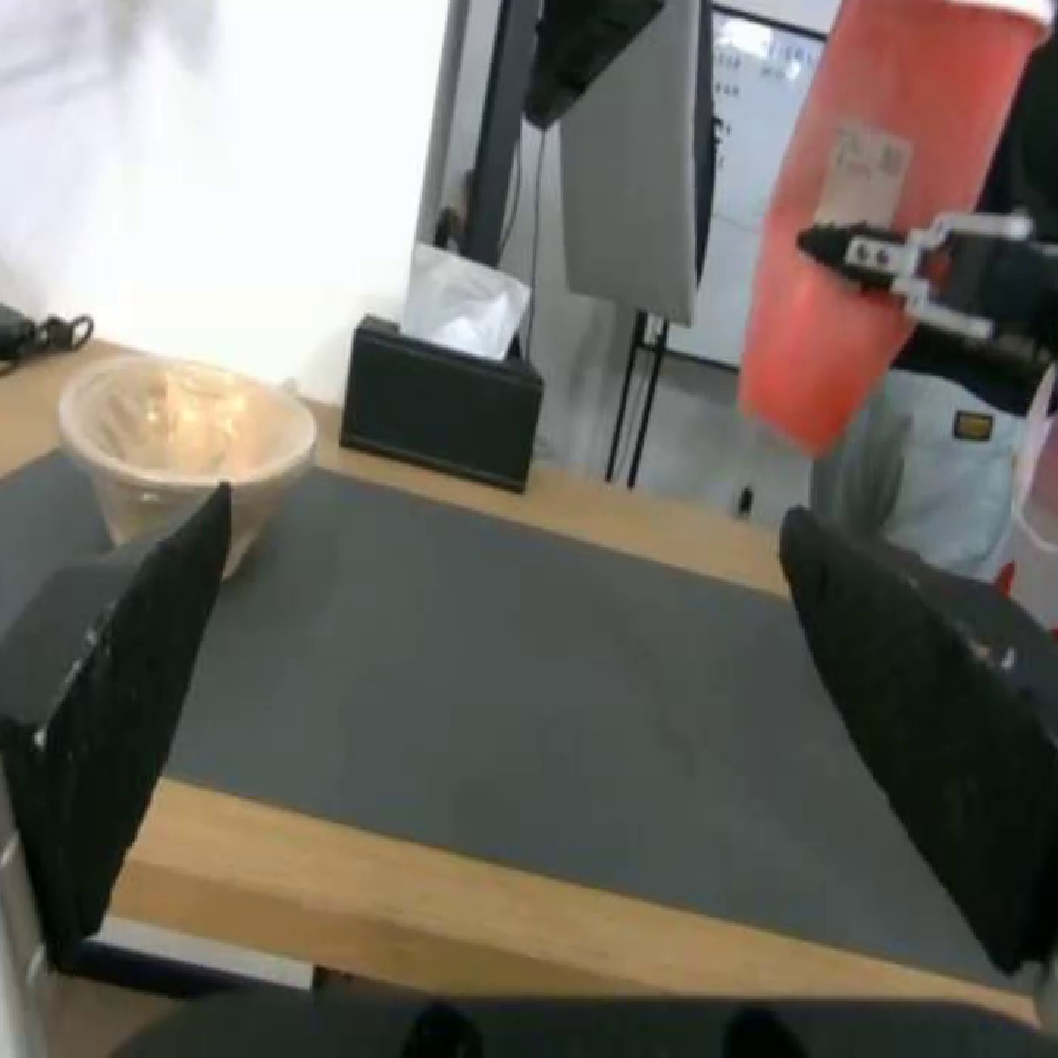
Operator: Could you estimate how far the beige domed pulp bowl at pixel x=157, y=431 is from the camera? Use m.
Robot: Around 0.489 meters
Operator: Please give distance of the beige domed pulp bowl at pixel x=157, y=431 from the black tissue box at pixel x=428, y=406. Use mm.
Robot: Around 289 millimeters
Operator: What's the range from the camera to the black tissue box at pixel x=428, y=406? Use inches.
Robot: Around 28.0 inches
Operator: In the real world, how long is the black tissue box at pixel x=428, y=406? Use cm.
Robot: Around 19.1 centimeters
